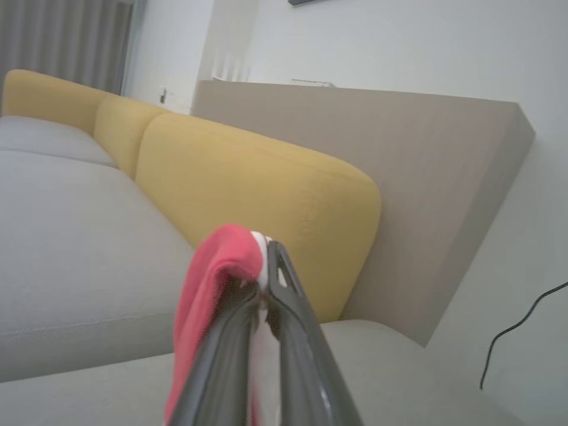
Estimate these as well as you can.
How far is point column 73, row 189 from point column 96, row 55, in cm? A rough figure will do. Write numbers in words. two hundred seventy-six centimetres
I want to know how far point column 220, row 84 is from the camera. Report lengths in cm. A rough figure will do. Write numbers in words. one hundred forty-eight centimetres
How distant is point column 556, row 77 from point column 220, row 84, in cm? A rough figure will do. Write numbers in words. one hundred twenty-eight centimetres
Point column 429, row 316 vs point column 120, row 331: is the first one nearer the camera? nope
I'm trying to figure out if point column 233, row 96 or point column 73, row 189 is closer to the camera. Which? point column 73, row 189
